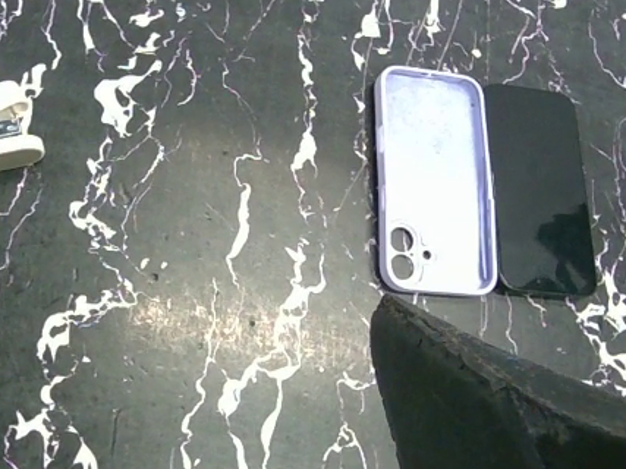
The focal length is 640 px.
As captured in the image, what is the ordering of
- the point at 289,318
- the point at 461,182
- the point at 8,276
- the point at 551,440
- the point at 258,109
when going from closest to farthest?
the point at 551,440 → the point at 8,276 → the point at 289,318 → the point at 258,109 → the point at 461,182

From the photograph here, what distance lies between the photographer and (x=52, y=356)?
1.093ft

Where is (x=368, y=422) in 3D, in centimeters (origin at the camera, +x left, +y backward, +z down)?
(-3.1, -38.4, 11.0)

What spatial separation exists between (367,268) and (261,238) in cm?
6.9

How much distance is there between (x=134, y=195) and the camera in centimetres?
37.0

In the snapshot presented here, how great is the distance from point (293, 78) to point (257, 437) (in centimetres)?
22.9

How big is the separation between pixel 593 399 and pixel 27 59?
0.372m

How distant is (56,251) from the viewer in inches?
13.68

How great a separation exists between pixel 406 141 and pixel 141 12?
194mm

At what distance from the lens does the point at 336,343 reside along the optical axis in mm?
390

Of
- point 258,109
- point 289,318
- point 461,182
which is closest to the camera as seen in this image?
point 289,318

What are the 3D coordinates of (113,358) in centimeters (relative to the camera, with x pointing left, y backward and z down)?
(11.2, -34.4, 7.0)

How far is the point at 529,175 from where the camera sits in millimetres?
456

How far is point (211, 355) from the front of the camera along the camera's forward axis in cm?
36.3

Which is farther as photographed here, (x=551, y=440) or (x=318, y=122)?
(x=318, y=122)

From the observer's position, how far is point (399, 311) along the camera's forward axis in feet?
0.453

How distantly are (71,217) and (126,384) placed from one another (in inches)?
4.03

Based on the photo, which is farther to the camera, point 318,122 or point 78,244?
point 318,122

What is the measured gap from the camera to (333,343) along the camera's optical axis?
0.389m

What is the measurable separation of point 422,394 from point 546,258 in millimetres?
343

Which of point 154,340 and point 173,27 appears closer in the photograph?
point 154,340

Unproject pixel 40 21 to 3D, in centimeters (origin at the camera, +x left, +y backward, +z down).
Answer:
(17.2, -37.8, -13.6)

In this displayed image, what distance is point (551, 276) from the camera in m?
0.438
